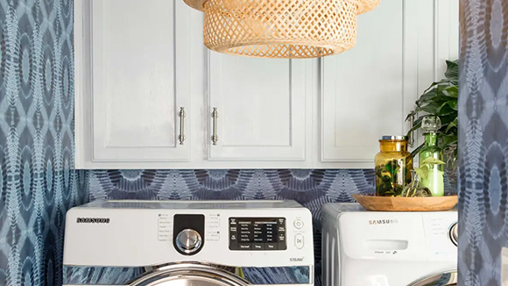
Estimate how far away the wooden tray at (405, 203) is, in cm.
224.0
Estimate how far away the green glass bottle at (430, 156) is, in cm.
235.2
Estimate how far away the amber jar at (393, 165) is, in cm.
237.5
